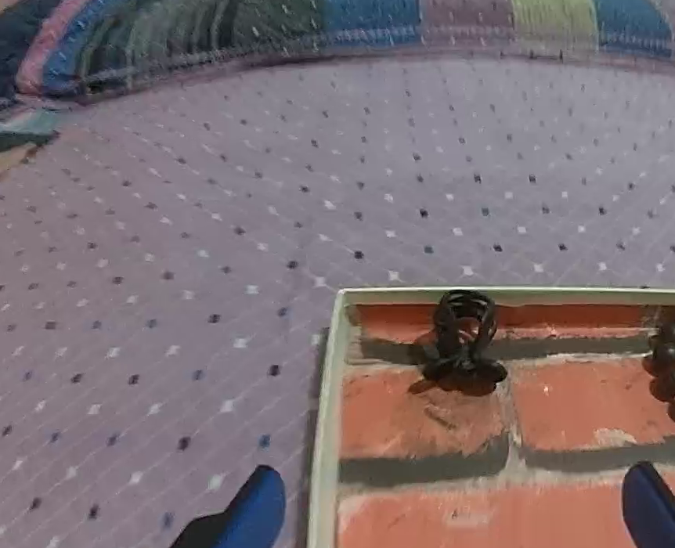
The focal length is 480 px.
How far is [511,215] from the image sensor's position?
0.389m

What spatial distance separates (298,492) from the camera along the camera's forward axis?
237mm

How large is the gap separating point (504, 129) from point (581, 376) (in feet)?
1.161

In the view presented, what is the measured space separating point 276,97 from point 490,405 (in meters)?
0.563

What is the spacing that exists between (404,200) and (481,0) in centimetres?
55.7

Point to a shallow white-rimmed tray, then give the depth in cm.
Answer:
(606,511), 19.7 cm

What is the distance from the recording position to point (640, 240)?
35.1 cm

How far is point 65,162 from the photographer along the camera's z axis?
2.053ft

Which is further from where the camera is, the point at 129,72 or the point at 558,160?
the point at 129,72

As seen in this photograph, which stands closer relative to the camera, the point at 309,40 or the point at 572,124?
the point at 572,124

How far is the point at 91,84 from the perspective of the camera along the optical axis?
822 mm

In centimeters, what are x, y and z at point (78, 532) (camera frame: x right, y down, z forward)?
(-16.4, 14.1, 22.7)

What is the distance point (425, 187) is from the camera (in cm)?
43.5

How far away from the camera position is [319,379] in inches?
11.43

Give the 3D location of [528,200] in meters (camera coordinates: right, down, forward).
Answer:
(0.167, -0.069, 0.404)

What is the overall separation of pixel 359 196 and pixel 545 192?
0.563 feet

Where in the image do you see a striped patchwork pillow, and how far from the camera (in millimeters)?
(372, 16), 754 millimeters

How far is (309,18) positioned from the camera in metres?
0.767

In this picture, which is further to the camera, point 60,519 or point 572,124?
point 572,124
